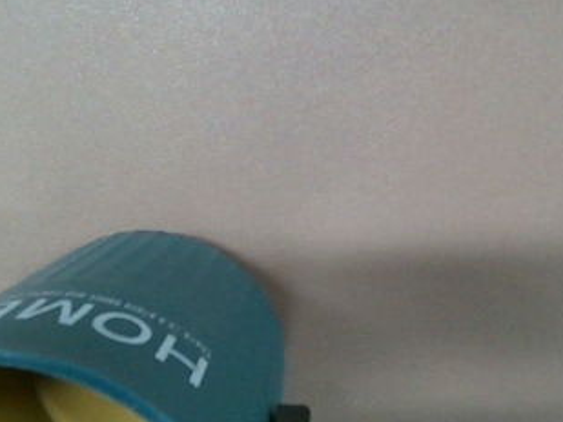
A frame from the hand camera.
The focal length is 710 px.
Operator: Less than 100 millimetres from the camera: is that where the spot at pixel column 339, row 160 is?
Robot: No
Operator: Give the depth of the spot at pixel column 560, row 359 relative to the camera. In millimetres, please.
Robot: ~200 millimetres
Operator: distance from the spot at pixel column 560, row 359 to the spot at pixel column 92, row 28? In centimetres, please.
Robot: ~16.4 centimetres
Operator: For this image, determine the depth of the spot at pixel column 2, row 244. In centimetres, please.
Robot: ~21.2 centimetres
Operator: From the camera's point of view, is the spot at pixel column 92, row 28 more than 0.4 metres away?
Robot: No
